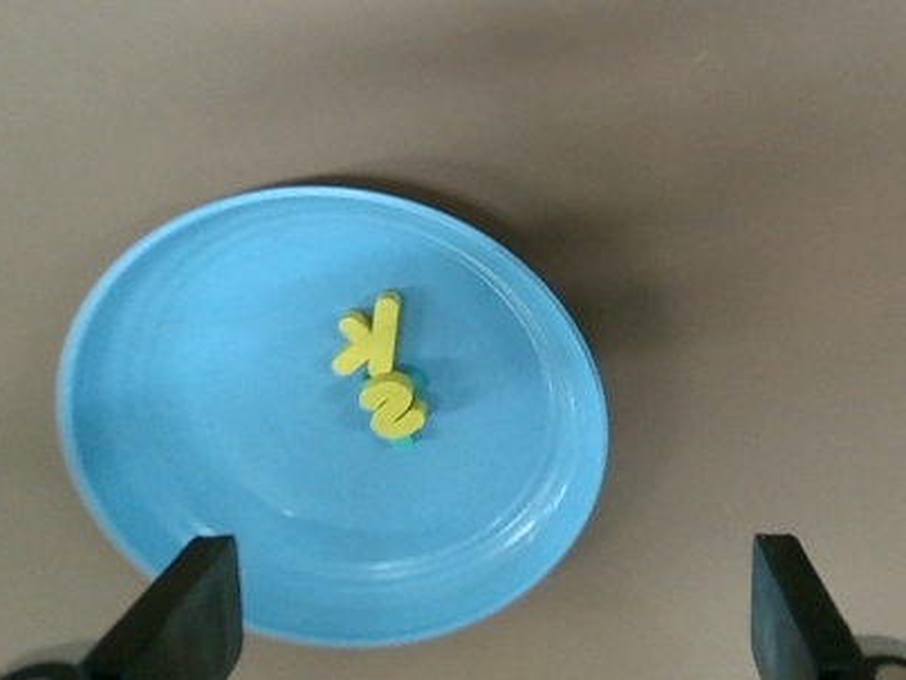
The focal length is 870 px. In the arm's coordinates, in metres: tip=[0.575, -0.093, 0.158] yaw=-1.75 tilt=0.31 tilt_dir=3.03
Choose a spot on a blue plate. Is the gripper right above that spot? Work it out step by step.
Blue plate: pixel (211, 418)
Spot straight below the gripper: (512, 251)
Error right in the picture: about -0.120 m
Error up in the picture: about -0.075 m
Picture right, in the arm's axes = (cos(yaw), sin(yaw)) = (cos(-1.75), sin(-1.75)) = (-0.178, -0.984)
Picture up, in the arm's axes = (-sin(yaw), cos(yaw)) = (0.984, -0.178)
Move = error right * picture right + error up * picture up = -0.120 * (-0.178, -0.984) + (-0.075) * (0.984, -0.178) = (-0.052, 0.131) m
New position = tip + move = (0.575, -0.093) + (-0.052, 0.131) = (0.523, 0.038) m
Length of the move = sqrt((-0.052)^2 + 0.131^2) = 0.141 m
Lined up (within 0.02 m)? 0.141 >= 0.02, so no
